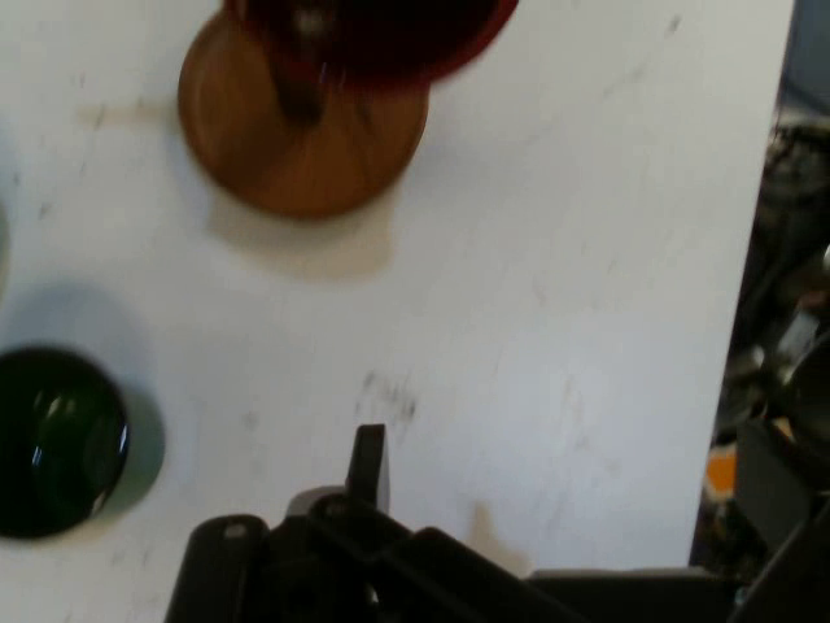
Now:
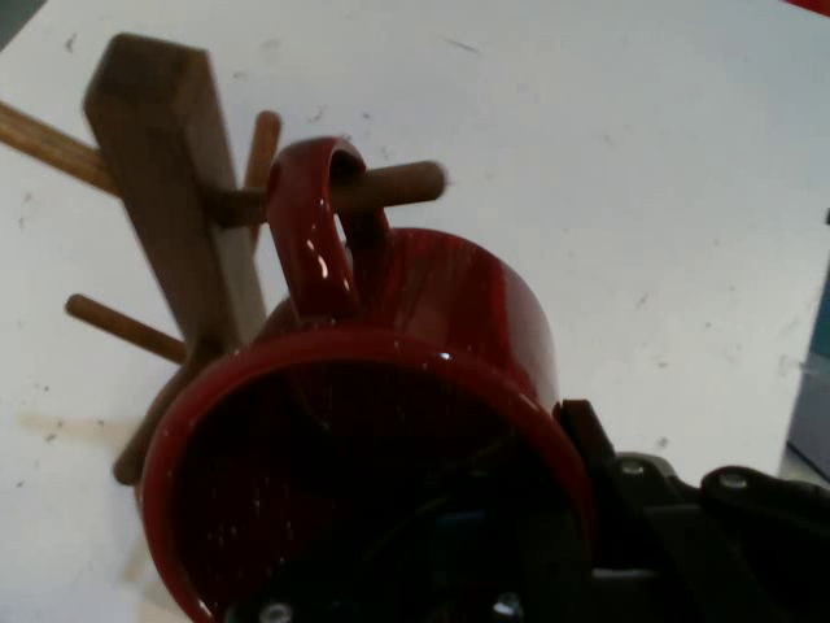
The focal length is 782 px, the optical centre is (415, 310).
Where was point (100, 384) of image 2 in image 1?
[130, 70]
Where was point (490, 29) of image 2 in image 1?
out of view
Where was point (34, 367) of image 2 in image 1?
[65, 65]
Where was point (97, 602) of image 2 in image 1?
[180, 250]
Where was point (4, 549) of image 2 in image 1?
[86, 222]
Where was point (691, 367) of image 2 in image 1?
out of view
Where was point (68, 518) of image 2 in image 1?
[135, 188]
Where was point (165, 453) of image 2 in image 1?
moved
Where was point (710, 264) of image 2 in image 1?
out of view
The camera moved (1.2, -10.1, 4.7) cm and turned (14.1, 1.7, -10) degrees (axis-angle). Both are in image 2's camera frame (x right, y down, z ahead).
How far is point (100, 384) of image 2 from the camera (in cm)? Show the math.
Same point in image 1: (130, 70)
Lens distortion: small
With the camera's turn undone = (130, 70) rotated by (-14.1, -1.7, 10) degrees = (147, 222)
Parallax in y = 222 − 384 = -162 px
Pixels from centre = 222 − 310 = -88 px
Depth = (focal length × move down − pixels from centre × move ahead) ÷ parallax = (782 × (-10.1) − (-88) × 4.7) ÷ (-162) = (-7898.2 − (-413.6)) ÷ (-162) = -7484.6 ÷ (-162) = 46.2 cm
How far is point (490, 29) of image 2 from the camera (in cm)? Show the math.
Same point in image 1: out of view, so can't triangulate
Estimated depth ≈ 60.9 cm
